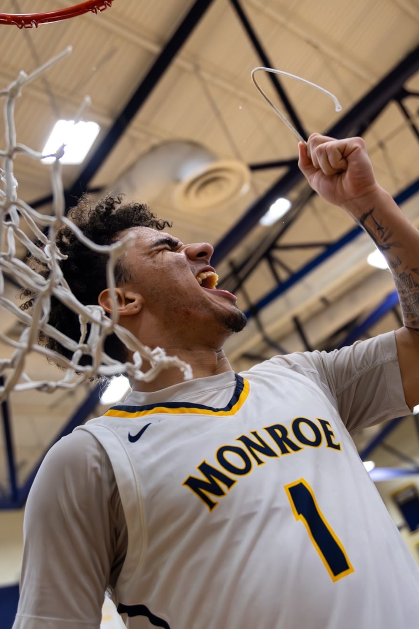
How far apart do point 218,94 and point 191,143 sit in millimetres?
1427

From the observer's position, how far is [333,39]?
819 centimetres

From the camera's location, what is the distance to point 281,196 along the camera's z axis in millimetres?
8594

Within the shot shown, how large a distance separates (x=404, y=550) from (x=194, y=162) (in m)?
5.66

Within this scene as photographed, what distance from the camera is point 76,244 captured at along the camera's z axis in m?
1.96

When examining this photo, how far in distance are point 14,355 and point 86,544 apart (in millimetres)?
344

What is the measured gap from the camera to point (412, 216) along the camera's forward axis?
30.6ft

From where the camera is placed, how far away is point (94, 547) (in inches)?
50.1

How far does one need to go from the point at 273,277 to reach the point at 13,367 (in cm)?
1048

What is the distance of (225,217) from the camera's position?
9.95 meters

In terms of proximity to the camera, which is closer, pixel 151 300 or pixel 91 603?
pixel 91 603

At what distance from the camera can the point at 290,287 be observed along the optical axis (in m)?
10.2

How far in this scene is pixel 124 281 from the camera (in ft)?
5.82

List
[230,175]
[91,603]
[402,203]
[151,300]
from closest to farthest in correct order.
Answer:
[91,603] → [151,300] → [230,175] → [402,203]

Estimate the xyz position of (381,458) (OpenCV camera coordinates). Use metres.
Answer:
(4.62, 3.87, 20.22)

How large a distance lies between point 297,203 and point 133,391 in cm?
737

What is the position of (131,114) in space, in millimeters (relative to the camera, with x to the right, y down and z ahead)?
(-789, -2020, 7651)

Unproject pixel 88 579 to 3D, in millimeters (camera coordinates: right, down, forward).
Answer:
(-204, 444, 1251)

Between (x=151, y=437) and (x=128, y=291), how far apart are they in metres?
0.45

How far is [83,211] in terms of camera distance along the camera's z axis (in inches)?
82.1

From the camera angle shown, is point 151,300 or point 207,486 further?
point 151,300

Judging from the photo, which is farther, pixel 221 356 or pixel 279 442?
pixel 221 356

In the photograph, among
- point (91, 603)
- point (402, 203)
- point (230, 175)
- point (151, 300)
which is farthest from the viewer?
point (402, 203)
